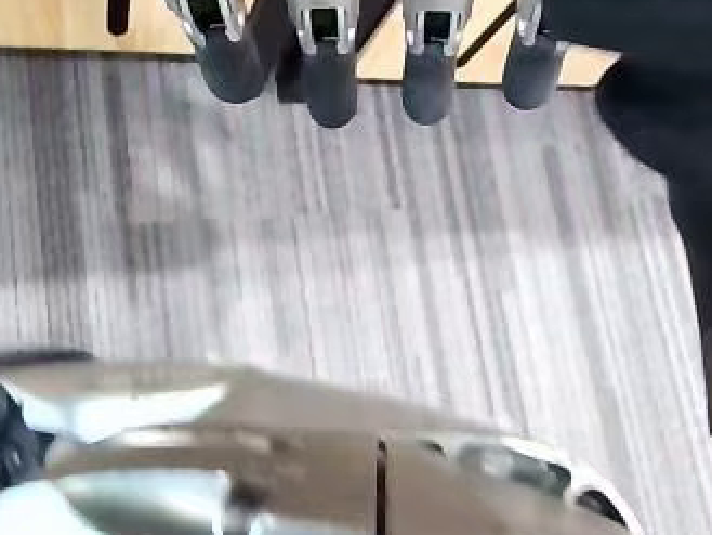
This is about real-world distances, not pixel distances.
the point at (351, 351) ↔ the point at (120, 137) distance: 31.2 cm.
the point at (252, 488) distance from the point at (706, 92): 10.4 cm.
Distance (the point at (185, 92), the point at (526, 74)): 59.0 cm.
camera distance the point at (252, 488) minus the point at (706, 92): 6.6 cm.
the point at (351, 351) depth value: 68.4 cm.
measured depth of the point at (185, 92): 69.0 cm.
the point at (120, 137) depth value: 65.8 cm.
